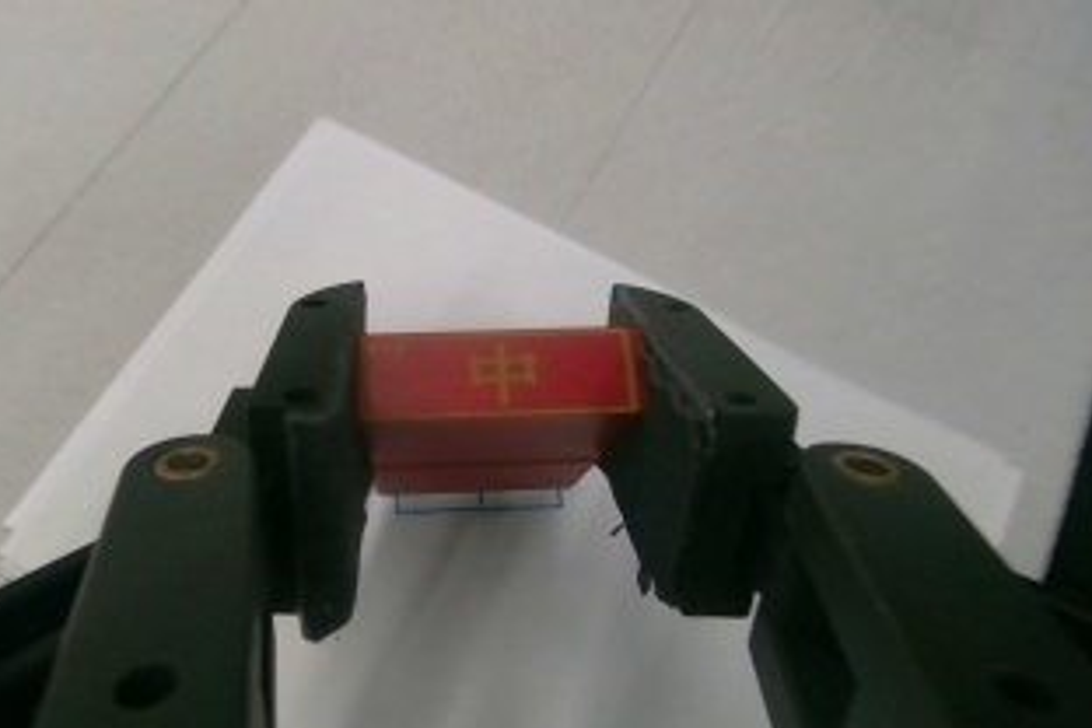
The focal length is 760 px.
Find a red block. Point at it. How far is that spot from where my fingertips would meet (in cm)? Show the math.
Where the fingertips would meet: pixel (467, 387), depth: about 10.8 cm
Red block: pixel (498, 411), depth: about 7.9 cm
Forward = object depth - fingertip depth = 7.9 - 10.8 = -2.9 cm
Right of the fingertips: about 0.2 cm
Down from the fingertips: about 0.4 cm
Straight-line distance = sqrt(forward^2 + right^2 + down^2) = sqrt((-2.9)^2 + 0.2^2 + 0.4^2) = 2.9 cm
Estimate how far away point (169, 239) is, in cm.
15.6
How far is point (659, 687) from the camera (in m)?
0.127
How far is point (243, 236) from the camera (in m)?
0.155
